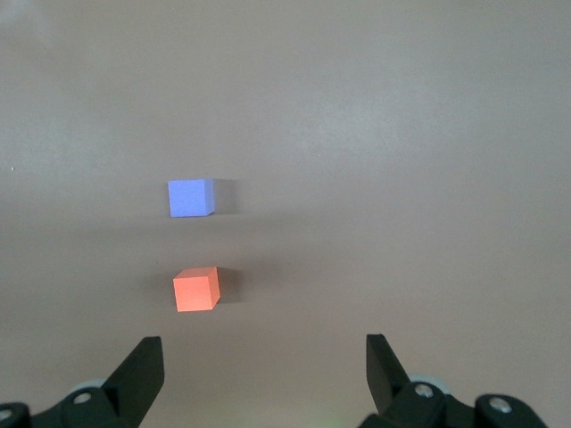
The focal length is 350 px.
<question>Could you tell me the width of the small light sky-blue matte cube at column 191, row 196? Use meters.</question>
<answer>It measures about 0.071 meters.</answer>
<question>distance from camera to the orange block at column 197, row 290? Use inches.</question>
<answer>Somewhere near 23.2 inches.</answer>
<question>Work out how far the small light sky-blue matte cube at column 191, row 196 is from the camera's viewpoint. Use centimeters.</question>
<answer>Its depth is about 56.1 centimeters.</answer>
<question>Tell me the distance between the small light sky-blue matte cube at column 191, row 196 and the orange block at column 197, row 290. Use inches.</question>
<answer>Roughly 6.4 inches in a straight line.</answer>
